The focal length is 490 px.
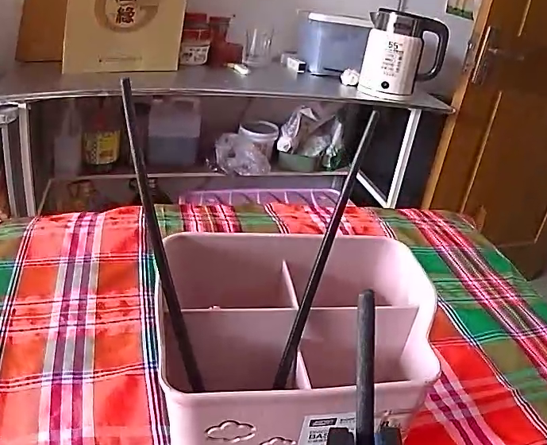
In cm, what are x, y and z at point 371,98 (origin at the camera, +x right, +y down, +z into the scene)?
(24.1, -32.5, 121.7)

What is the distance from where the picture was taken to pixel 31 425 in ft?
0.987

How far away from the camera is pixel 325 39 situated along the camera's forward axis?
1367 mm

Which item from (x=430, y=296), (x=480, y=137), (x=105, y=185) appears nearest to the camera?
(x=430, y=296)

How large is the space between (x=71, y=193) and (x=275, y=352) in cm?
136.5

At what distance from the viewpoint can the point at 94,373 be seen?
13.90 inches

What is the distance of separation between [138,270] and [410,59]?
38.51 inches

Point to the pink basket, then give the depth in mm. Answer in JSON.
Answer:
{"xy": [247, 443], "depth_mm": 240}

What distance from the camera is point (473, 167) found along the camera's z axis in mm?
1458

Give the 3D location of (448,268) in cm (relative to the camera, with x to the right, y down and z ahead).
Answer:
(20.5, 5.2, 55.0)

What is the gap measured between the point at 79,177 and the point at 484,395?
4.363 feet

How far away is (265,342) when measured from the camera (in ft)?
0.866

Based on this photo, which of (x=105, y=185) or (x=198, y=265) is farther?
(x=105, y=185)

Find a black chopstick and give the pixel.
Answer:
(364, 364)

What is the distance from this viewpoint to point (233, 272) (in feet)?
0.964

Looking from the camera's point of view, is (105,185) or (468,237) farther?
(105,185)

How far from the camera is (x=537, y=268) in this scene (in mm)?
1924

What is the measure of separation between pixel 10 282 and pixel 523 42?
4.669 ft

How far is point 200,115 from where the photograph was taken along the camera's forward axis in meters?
1.468
